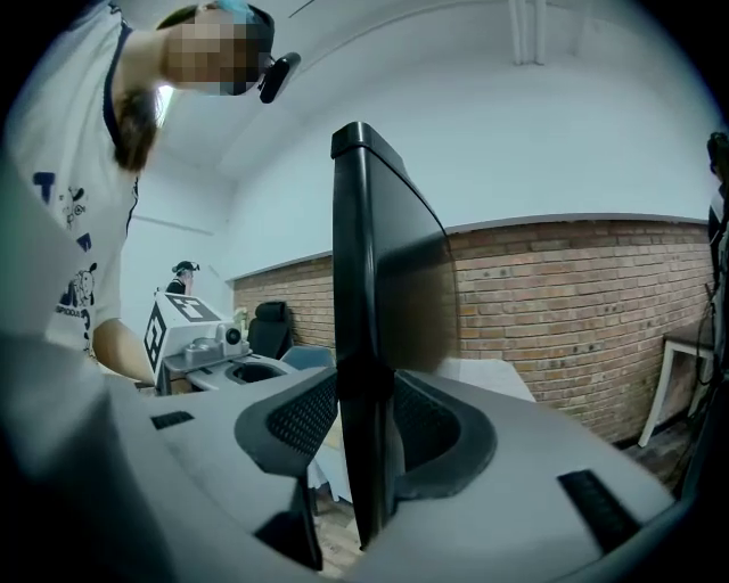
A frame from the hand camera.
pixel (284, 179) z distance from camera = 149.3 centimeters
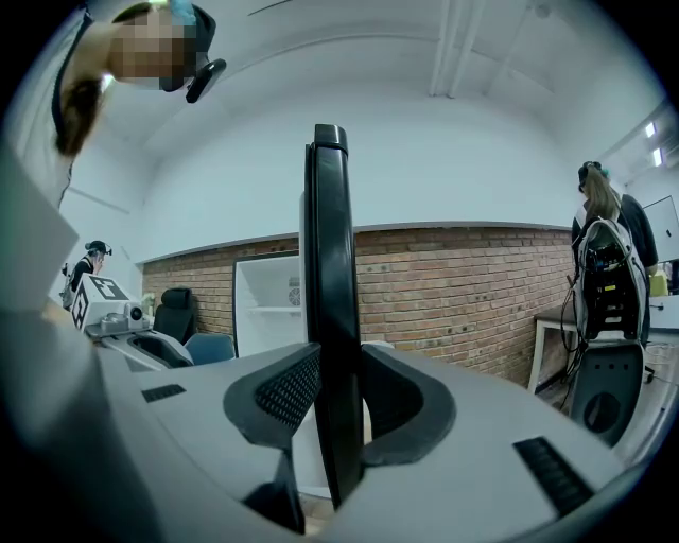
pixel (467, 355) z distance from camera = 81.5 centimeters
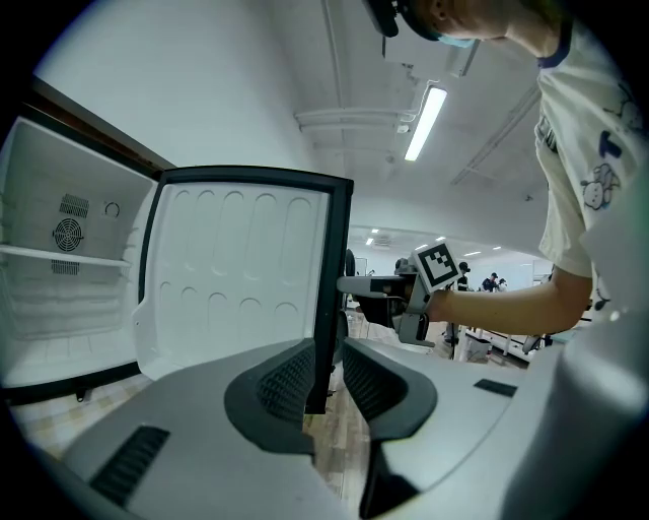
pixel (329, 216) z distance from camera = 19.1 centimeters
